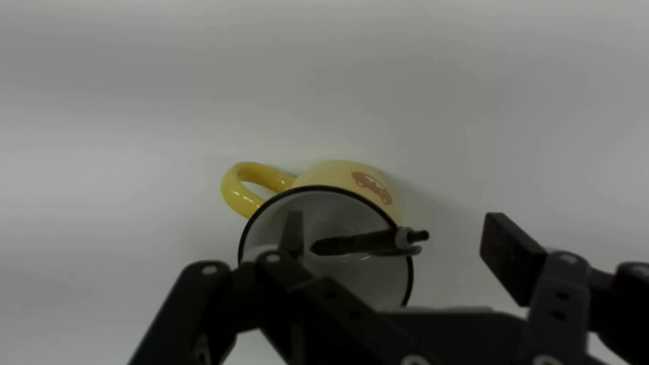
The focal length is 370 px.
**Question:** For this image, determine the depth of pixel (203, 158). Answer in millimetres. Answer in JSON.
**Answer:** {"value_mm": 284}

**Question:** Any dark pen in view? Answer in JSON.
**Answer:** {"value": true}

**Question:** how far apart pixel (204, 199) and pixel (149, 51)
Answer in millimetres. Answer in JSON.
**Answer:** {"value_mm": 114}

